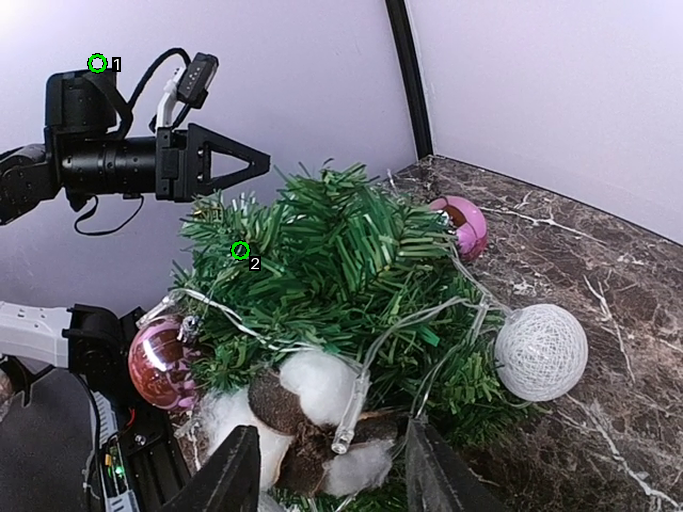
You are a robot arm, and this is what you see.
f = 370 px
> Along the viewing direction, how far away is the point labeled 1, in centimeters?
42.3 centimeters
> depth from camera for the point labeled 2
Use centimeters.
13.4 centimeters
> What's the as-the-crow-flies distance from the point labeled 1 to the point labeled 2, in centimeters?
52.3 centimeters
